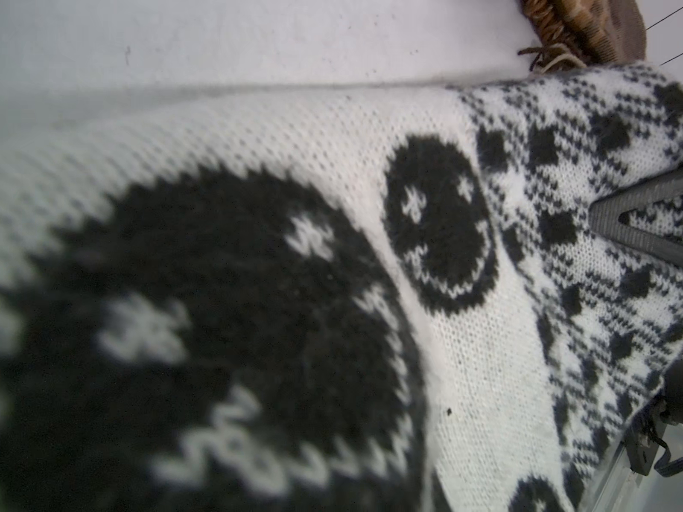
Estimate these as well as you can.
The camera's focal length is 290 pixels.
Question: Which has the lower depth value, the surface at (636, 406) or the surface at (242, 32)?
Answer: surface at (242, 32)

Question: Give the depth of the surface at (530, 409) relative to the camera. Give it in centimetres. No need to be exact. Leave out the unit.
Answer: 13

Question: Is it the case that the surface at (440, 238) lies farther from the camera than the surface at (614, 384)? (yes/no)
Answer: no

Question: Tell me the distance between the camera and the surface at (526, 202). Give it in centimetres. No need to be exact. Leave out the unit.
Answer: 13

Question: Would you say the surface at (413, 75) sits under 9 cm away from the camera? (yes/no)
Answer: no

